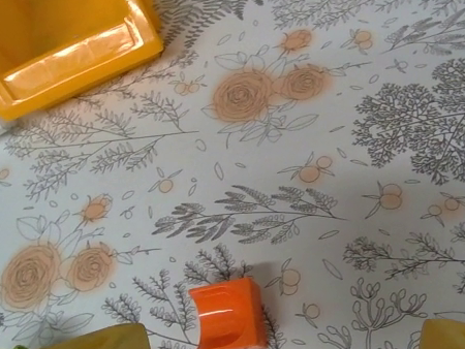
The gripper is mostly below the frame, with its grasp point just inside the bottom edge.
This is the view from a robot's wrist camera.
L/R of the orange-yellow bin at (51, 17) w.r.t. gripper: Left.
end effector to the orange-yellow bin at (51, 17) axial: 31.7 centimetres.
the orange lego at (229, 308) camera depth: 18.9 centimetres.
the orange lego at (229, 308) lateral offset from the jaws: Left 2.4 centimetres.
